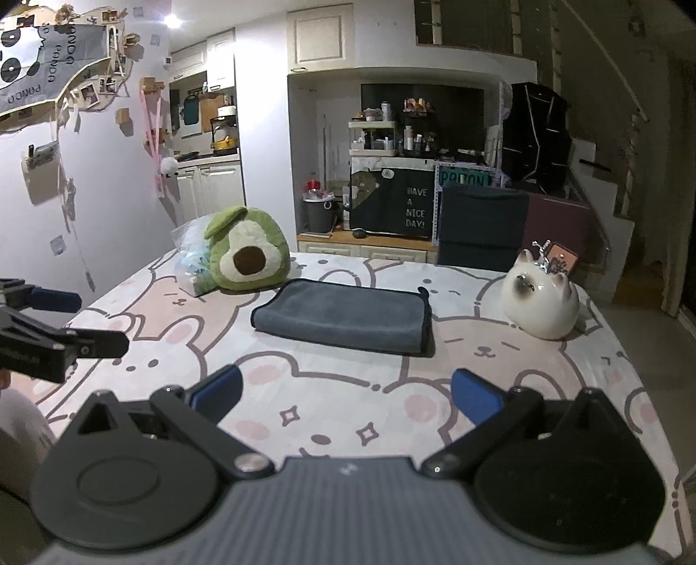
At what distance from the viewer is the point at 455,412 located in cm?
38.8

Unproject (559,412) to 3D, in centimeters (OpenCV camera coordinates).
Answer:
(6.3, 3.5, 7.6)

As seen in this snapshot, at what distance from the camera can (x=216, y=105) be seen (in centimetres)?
249.2

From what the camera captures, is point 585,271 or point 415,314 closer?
point 415,314

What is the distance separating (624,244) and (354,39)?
2404 mm

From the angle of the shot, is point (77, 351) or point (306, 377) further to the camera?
point (306, 377)

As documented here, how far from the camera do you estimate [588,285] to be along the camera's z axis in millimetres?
1999

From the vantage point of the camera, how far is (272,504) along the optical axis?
0.044 metres

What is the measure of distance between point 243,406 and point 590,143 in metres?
2.364

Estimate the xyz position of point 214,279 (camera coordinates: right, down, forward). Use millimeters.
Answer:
(-297, -34, 676)

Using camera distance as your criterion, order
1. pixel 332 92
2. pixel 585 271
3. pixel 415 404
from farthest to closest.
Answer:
pixel 332 92 → pixel 585 271 → pixel 415 404

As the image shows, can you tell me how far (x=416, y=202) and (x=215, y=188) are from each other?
64.68 inches

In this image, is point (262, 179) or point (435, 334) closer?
point (435, 334)

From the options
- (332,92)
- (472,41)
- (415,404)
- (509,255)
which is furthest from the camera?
(332,92)

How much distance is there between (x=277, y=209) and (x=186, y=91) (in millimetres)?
1801

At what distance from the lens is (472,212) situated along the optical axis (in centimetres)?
124.6

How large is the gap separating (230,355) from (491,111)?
7.708 ft

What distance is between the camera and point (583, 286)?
201.9 centimetres

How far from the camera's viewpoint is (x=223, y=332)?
55.5 centimetres

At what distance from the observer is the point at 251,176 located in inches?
91.29

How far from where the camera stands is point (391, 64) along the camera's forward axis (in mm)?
1666

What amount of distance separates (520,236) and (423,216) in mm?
1041

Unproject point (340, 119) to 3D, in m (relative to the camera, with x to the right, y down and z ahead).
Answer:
(-0.062, -1.434, 2.369)
